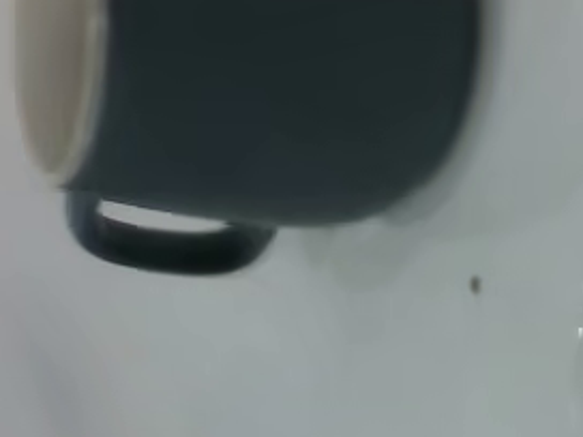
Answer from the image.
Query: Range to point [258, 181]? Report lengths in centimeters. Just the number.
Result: 29.4
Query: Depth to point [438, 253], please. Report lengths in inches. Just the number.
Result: 12.6
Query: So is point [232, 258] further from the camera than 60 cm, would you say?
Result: Nope
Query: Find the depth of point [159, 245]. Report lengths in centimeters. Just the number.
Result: 35.4
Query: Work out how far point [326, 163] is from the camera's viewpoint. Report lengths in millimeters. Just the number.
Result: 296
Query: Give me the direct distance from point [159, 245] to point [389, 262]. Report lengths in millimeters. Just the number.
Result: 62
